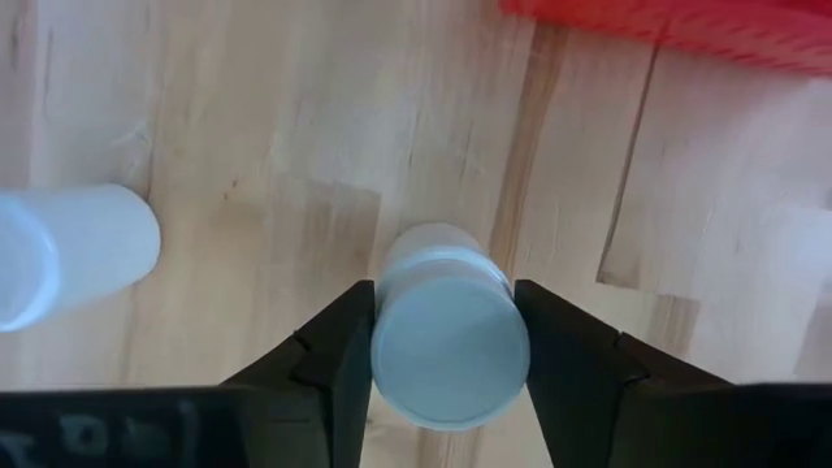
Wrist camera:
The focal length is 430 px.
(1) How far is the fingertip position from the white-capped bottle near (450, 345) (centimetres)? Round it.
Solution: 2 centimetres in a straight line.
